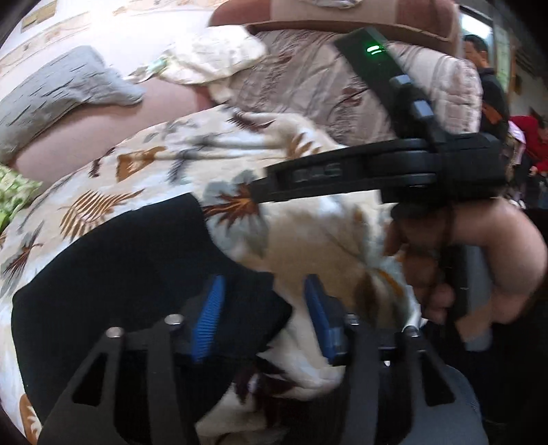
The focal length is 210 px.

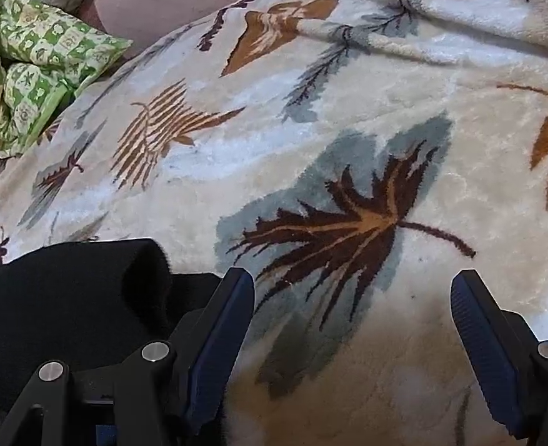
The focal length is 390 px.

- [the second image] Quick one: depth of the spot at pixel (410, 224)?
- 173 millimeters
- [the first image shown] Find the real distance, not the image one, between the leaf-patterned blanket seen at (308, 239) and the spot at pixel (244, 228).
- 68 millimeters
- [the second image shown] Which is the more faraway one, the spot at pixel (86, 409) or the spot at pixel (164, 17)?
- The spot at pixel (164, 17)
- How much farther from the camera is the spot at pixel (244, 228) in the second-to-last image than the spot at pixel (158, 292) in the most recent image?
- 44 millimeters
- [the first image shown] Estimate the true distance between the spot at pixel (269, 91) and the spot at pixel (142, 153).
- 387 millimeters
